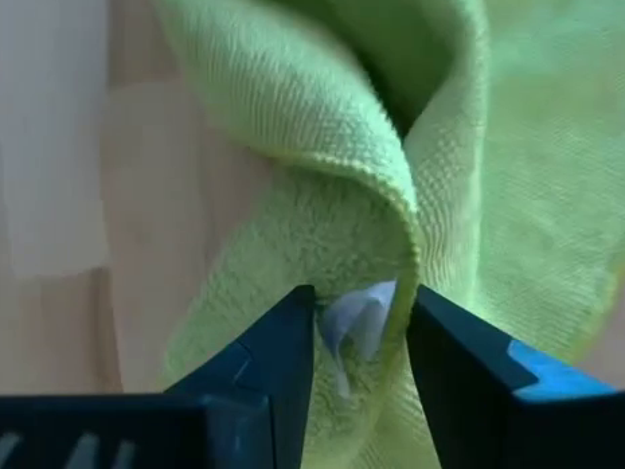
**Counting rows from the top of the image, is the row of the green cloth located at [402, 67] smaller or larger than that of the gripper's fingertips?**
Smaller.

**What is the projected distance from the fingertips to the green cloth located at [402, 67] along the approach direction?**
52 millimeters.

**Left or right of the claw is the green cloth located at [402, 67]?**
Right.

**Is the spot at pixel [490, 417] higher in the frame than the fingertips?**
No.

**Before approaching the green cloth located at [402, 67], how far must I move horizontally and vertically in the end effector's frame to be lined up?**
16 millimeters right, 55 millimeters up.

